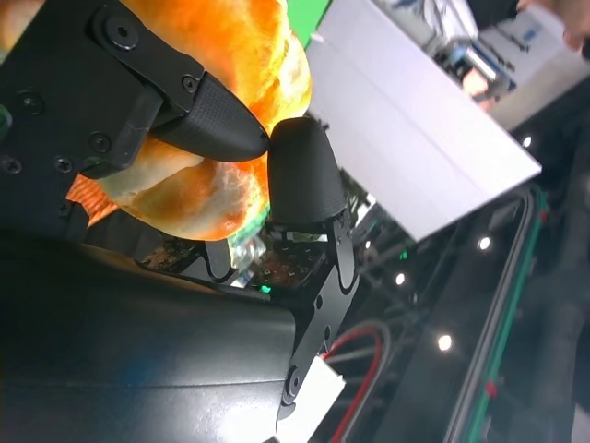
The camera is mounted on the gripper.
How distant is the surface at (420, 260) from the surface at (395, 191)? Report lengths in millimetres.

2974 millimetres

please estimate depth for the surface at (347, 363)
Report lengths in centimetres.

532.3 centimetres

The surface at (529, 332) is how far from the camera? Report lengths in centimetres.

297.3 centimetres

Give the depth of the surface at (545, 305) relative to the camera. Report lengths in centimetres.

303.6 centimetres

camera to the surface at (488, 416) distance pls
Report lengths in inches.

108.9 inches

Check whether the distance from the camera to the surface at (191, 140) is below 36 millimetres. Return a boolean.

false

